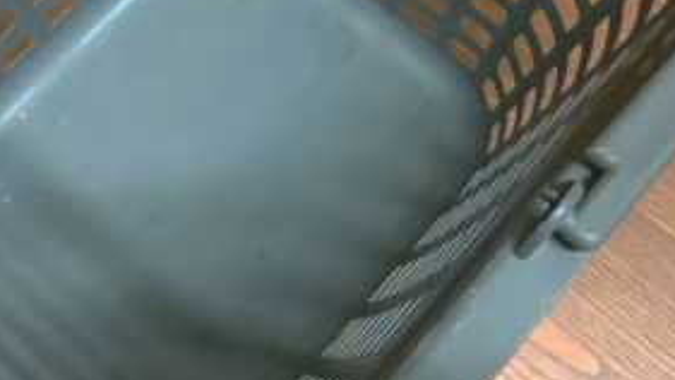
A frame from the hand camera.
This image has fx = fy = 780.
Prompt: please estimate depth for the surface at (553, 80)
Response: 39.2 cm, roughly.

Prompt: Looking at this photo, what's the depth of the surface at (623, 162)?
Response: Roughly 15.3 cm.

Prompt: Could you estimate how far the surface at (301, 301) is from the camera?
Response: The camera is 42.5 cm from the surface at (301, 301).

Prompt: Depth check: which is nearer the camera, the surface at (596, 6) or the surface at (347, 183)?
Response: Going with the surface at (596, 6).

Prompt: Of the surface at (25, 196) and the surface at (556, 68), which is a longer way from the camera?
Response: The surface at (25, 196) is more distant.

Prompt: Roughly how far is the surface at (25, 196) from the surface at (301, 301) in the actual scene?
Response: approx 16.6 cm

